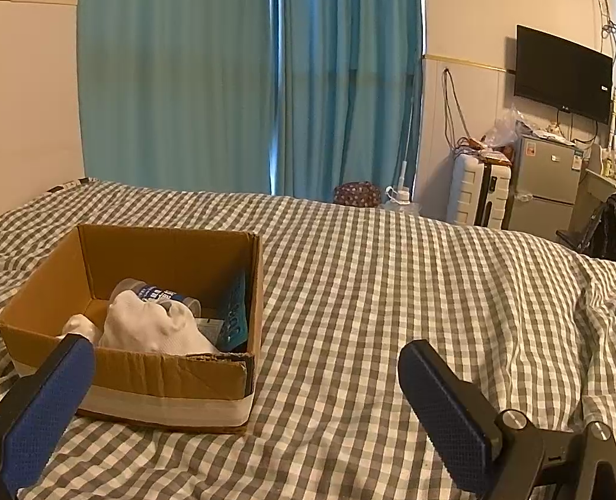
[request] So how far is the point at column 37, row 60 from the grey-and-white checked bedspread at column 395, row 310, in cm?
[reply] 85.4 cm.
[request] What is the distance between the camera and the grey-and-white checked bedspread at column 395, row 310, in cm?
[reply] 44.2 cm.
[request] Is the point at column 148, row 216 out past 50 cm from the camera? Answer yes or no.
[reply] Yes.
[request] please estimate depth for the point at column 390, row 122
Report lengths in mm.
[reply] 2180 mm.
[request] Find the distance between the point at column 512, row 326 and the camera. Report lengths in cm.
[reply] 36.7 cm.
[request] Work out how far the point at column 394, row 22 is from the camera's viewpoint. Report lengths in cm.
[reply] 188.4 cm.
